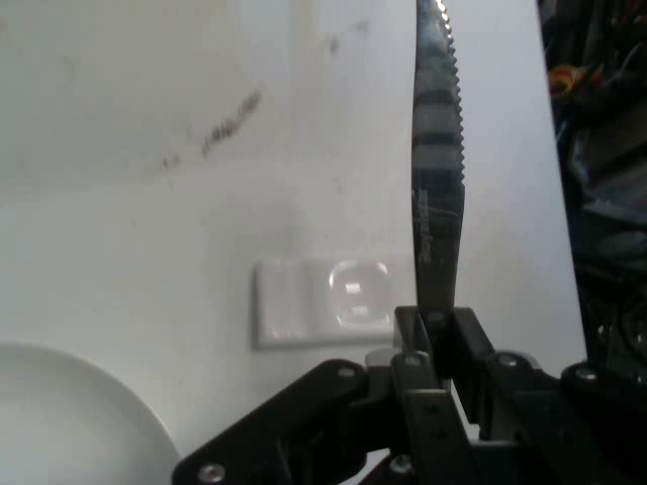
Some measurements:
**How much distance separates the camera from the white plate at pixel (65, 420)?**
28.8cm

